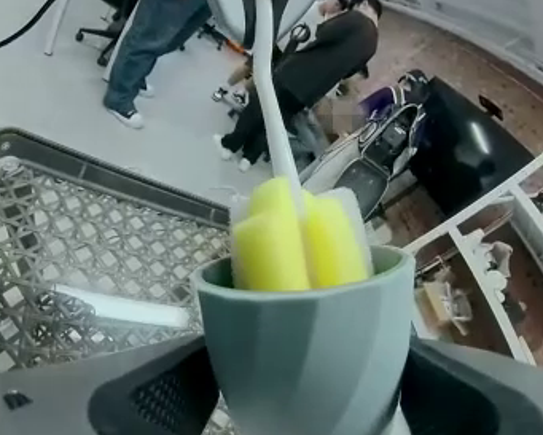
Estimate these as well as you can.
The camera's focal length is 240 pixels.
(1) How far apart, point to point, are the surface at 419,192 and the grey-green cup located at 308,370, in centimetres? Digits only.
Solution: 223.3
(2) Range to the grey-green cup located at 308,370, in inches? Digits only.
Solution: 2.1
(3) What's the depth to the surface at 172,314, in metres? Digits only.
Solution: 0.358
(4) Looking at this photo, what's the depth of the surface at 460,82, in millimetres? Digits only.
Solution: 1719
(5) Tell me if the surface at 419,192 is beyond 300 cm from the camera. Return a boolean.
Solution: false
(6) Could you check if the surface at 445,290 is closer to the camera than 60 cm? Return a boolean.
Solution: false
